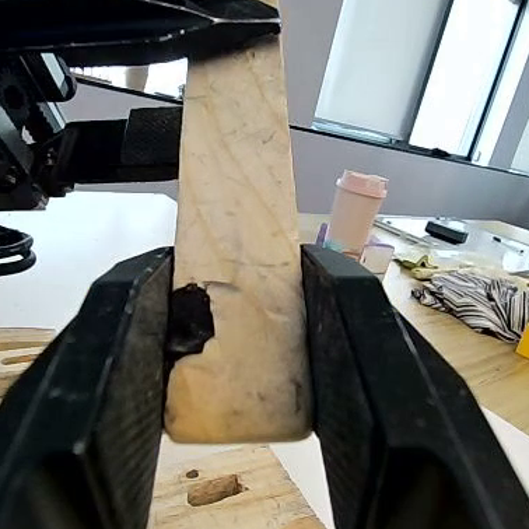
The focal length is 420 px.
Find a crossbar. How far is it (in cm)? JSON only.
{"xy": [230, 105], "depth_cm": 11.8}
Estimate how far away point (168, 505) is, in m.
0.23
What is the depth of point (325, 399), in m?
0.07
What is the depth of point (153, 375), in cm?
7.5
